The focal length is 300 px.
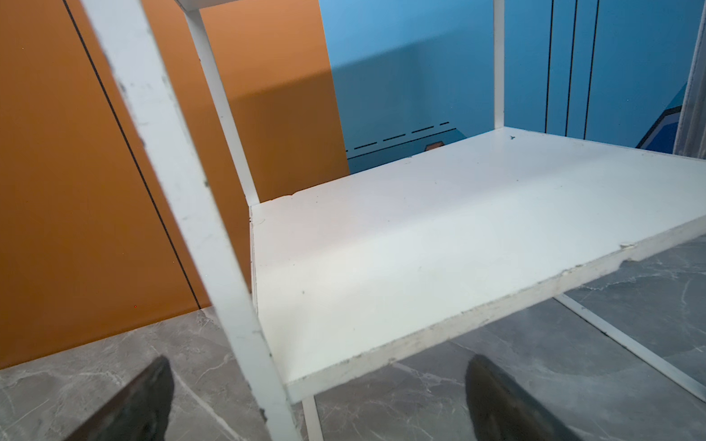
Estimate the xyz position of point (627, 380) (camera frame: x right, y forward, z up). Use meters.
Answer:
(0.217, 0.277, -0.118)

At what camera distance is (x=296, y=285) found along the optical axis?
17.2cm

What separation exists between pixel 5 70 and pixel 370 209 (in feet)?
1.420

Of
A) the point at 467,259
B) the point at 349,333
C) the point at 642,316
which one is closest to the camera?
the point at 349,333

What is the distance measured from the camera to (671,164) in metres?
0.218

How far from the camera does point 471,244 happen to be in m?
0.179

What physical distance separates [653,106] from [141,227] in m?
0.825

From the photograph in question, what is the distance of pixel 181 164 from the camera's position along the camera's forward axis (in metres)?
0.077

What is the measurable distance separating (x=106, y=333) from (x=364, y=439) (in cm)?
43.1

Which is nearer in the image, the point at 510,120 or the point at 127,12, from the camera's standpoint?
the point at 127,12

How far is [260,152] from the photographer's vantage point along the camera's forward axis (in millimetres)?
402

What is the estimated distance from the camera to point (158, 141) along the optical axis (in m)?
0.073

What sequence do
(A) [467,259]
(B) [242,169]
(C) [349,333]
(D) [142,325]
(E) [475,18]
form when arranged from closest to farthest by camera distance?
(C) [349,333] < (A) [467,259] < (B) [242,169] < (E) [475,18] < (D) [142,325]

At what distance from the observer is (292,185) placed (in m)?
0.432

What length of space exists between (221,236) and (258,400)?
66 mm

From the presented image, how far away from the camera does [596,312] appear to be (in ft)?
1.096

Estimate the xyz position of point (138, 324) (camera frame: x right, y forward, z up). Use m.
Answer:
(-0.338, 0.449, -0.152)

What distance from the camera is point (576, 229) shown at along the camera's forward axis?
17.6 cm

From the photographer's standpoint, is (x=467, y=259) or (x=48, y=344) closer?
(x=467, y=259)

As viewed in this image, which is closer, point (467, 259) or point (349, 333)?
point (349, 333)

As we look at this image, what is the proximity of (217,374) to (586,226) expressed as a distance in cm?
35.5

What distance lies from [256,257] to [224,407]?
0.187 m

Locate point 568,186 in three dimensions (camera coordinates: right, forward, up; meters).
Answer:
(0.140, 0.216, 0.022)
